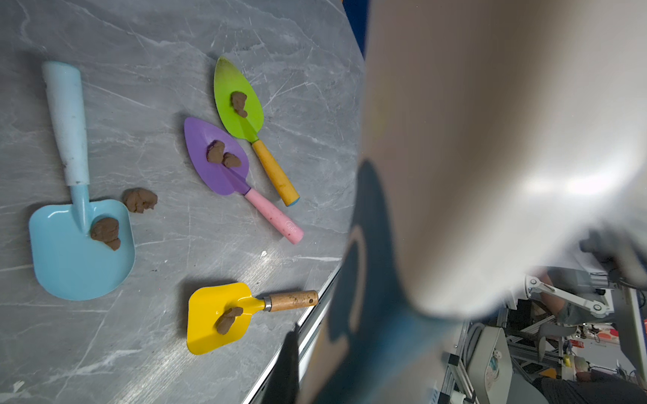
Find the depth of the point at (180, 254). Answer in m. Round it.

about 0.30 m

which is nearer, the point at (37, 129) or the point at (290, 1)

the point at (37, 129)

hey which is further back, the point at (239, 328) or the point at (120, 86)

the point at (239, 328)

